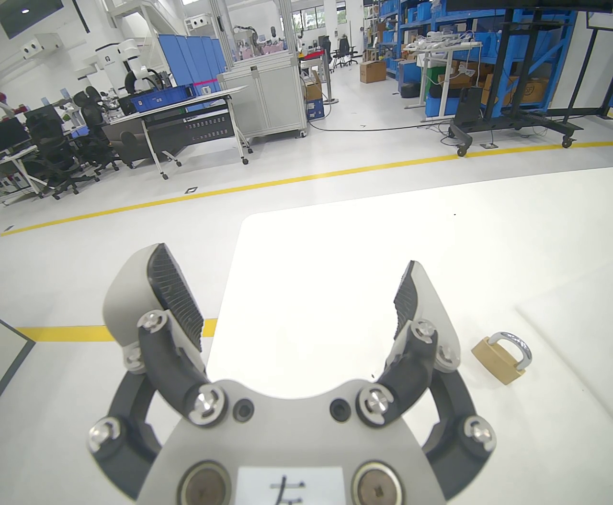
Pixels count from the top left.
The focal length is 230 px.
- how far away is pixel (x=282, y=40) from pixel (x=145, y=150)
I need it in meters. Format: JSON
- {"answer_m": 2.18}
- How far is pixel (x=413, y=223) from where the picture was taken? I need it in meters. Format: JSON
- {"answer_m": 0.41}
- What is the depth value of pixel (x=289, y=211)? I need it in meters. Format: JSON
- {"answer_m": 0.50}
- What's the z-distance of pixel (x=357, y=118) from the camera? I need it in meters. Format: JSON
- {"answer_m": 3.06}
- Report the depth value at pixel (x=282, y=40). I need it in meters. Format: JSON
- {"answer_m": 2.53}
- What distance separates pixel (x=145, y=150) from the camera? I need it in meters. Format: JSON
- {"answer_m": 2.92}
